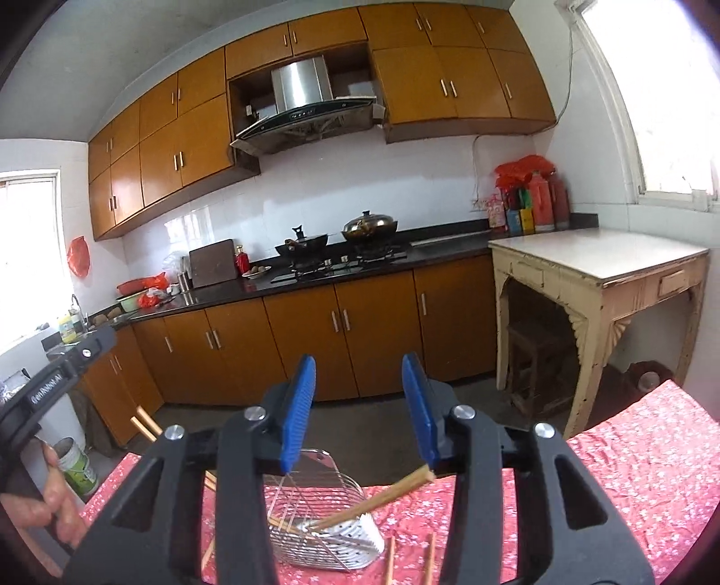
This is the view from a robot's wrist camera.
I'd like the distance from the camera to the single chopstick at pixel (374,500). I need it in metres. Answer in JSON. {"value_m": 0.163}
If you measured straight from the surface at (213,148) to the single chopstick at pixel (374,500) with a ruler, what would you get, in metres? Answer in JSON. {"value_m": 1.787}
For this image, determine the depth of the surface at (588,384). I need it in metres. Answer in JSON. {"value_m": 0.517}
How far off is the surface at (213,148) from whoever took this picture, in metres? Answer in JSON. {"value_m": 1.328}
